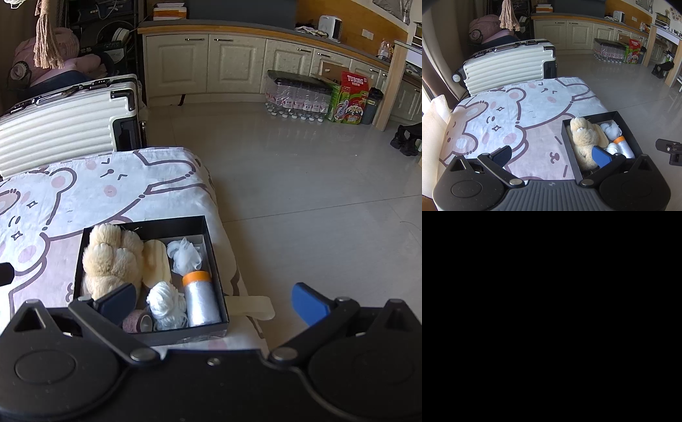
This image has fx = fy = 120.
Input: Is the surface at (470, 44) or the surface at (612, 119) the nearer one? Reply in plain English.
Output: Looking at the surface at (470, 44) and the surface at (612, 119), what sits nearer the lens is the surface at (612, 119).
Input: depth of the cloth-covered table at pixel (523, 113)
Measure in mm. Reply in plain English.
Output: The cloth-covered table at pixel (523, 113) is at a depth of 448 mm.
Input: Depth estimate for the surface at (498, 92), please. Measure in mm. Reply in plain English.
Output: The estimated depth of the surface at (498, 92) from the camera is 521 mm.
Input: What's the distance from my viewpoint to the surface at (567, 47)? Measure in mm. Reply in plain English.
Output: The surface at (567, 47) has a depth from the camera of 1133 mm.
